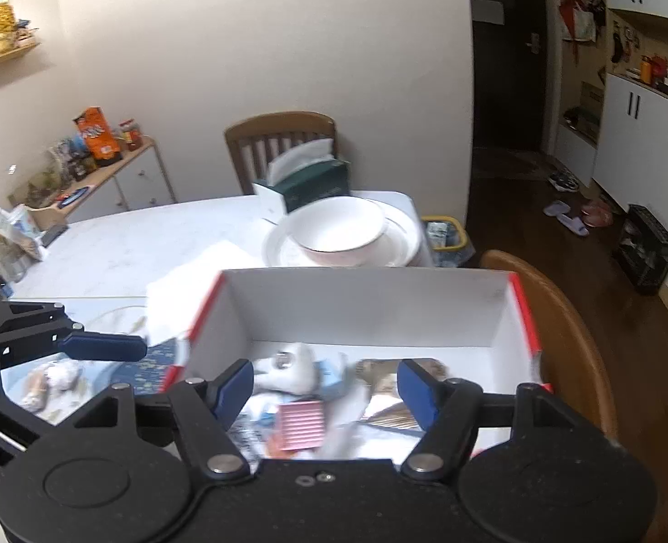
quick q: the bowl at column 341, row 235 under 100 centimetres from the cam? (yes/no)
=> yes
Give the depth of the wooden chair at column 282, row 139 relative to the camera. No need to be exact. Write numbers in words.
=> one hundred twenty-three centimetres
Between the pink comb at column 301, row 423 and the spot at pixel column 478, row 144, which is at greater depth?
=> the spot at pixel column 478, row 144
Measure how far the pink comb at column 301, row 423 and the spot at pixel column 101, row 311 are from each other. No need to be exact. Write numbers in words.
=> forty-two centimetres
